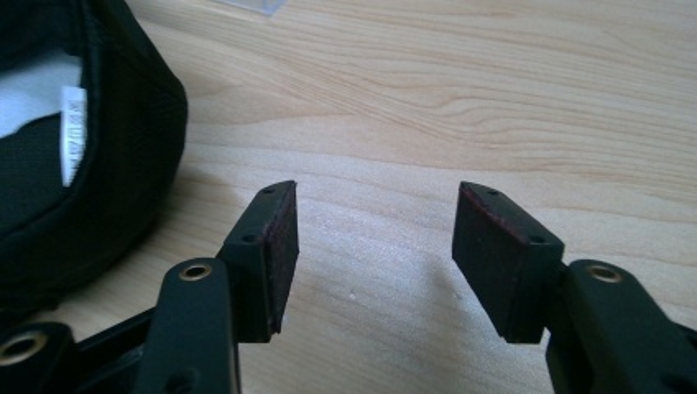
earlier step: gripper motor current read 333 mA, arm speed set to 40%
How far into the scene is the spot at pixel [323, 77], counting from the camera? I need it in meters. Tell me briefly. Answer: Around 0.169 meters.
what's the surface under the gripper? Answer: a light wood-grain surface
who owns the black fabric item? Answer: Can't tell who owns it from the photo.
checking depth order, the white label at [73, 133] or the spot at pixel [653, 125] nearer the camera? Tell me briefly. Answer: The white label at [73, 133], it seems.
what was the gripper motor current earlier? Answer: The gripper motor current was 333 mA.
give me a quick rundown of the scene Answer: A black two-jaw gripper is open over a pale wood-grain surface, with nothing between its jaws. A black fabric item with a white tag sits on the left, and the edge of something clear or pale shows at the top.
